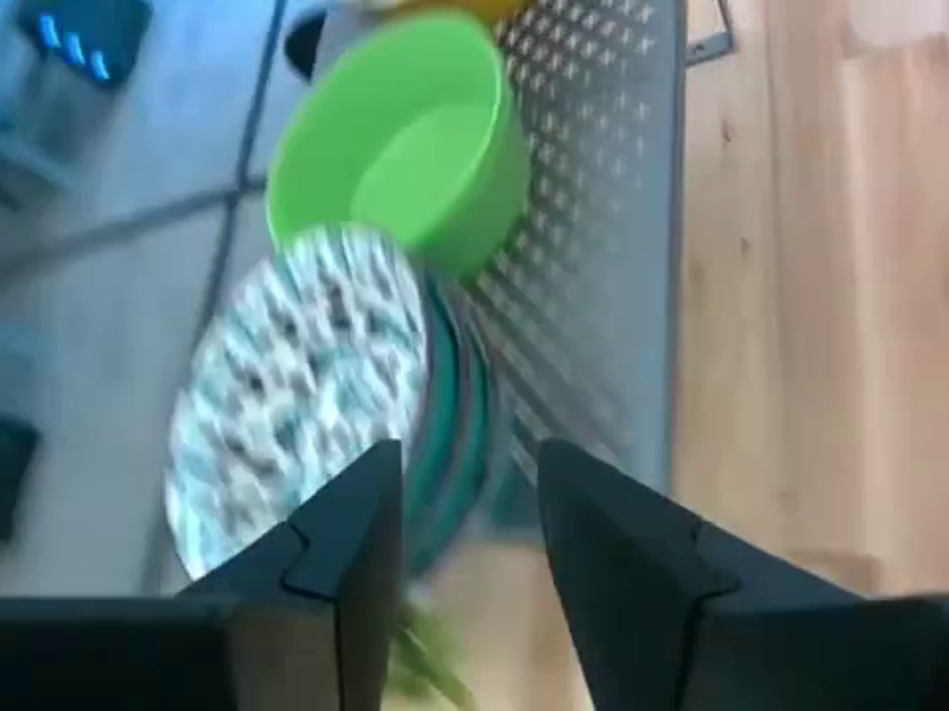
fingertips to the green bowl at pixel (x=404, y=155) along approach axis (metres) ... 0.23
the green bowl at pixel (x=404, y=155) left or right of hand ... left
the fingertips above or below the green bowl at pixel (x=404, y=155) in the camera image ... below
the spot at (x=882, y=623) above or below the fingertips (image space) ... below
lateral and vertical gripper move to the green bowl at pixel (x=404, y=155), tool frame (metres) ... left: 0.02, up: 0.04
